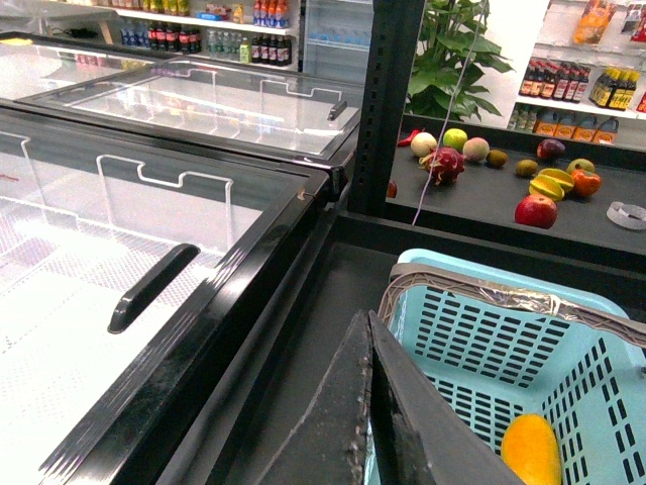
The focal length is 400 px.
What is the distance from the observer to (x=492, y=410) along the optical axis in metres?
0.579

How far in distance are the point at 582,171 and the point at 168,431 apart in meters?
1.347

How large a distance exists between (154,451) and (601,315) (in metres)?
0.407

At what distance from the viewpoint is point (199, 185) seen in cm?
86.2

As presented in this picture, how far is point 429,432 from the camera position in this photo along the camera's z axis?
0.207 ft

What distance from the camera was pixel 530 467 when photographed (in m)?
0.462

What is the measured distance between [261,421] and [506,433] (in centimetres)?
31.9

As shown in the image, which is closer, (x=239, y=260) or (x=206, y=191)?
(x=239, y=260)

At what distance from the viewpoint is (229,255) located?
0.595 meters

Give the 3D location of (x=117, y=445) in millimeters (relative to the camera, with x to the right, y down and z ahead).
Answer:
(-179, 172, 348)

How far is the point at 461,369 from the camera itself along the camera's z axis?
2.049ft

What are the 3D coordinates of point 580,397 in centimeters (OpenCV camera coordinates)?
(32.1, 18.7, 49.6)

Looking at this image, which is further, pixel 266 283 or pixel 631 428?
pixel 266 283

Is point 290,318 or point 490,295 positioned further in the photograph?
point 290,318

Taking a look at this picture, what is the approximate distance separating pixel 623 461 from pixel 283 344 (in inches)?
17.05

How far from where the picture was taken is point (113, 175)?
0.902 m

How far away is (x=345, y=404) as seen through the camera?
0.067m
